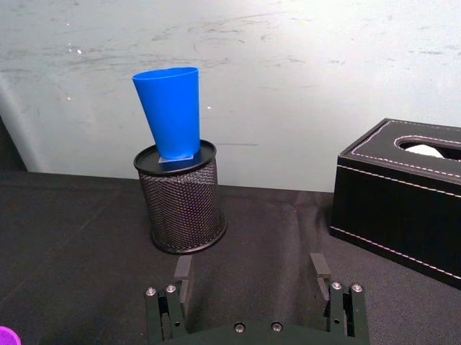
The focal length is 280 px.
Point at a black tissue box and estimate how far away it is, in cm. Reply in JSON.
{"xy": [397, 203], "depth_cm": 24.0}
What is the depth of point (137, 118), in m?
0.724
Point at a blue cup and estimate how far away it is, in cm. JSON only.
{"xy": [167, 91], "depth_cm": 24.8}
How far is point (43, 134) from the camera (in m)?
0.856
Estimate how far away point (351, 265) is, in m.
0.265
